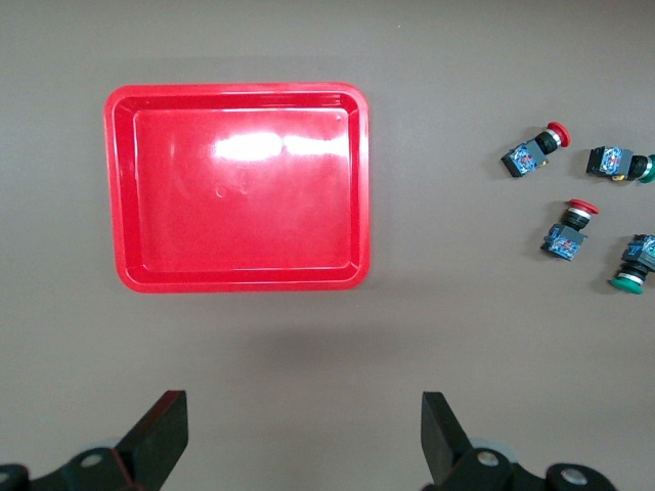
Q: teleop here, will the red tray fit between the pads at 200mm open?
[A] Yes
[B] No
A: B
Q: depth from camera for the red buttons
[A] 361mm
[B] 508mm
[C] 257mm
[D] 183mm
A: B
